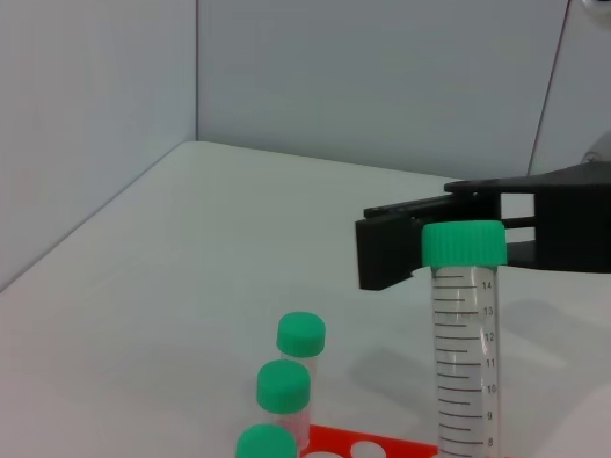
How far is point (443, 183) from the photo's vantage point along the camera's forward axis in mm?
763

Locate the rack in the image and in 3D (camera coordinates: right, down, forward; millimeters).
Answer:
(419, 450), at (53, 103, 331)

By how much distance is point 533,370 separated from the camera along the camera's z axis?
18.92 inches

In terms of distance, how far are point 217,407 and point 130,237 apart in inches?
8.68

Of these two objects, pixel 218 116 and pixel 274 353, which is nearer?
pixel 274 353

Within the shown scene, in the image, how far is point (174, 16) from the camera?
70.0cm

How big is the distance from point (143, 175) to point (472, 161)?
351 millimetres

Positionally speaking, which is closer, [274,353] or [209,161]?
[274,353]

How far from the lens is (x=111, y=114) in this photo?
61.2 centimetres

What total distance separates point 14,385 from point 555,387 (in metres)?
0.338

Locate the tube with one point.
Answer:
(464,376)

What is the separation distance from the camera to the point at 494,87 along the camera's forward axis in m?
0.734

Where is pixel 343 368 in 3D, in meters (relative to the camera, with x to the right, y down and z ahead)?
(0.025, 0.091, 0.463)

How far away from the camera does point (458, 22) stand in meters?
0.711

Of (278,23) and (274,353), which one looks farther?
(278,23)

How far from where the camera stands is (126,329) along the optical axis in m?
0.478

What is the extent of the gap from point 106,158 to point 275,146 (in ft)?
0.776

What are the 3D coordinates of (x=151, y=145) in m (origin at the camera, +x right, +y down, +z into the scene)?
(-0.154, -0.084, 0.706)

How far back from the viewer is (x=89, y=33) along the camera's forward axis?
1.806 ft
